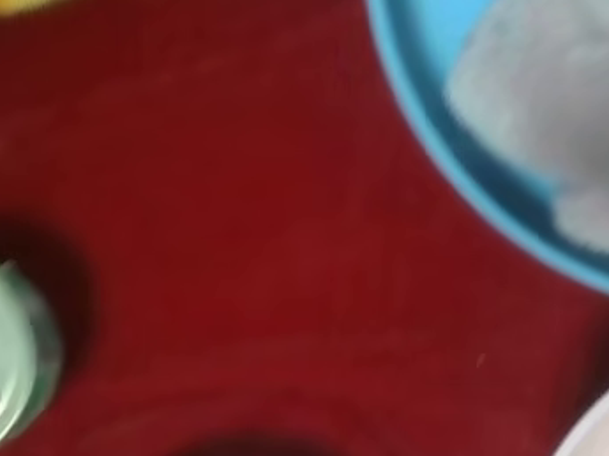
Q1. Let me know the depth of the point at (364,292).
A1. 31.8 cm

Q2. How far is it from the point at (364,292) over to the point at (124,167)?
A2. 8.0 cm

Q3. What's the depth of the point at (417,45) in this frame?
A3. 30.2 cm

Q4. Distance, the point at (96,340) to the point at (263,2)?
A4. 11.1 cm

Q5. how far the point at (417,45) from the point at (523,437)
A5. 11.9 cm

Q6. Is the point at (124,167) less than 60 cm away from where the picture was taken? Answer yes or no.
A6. yes

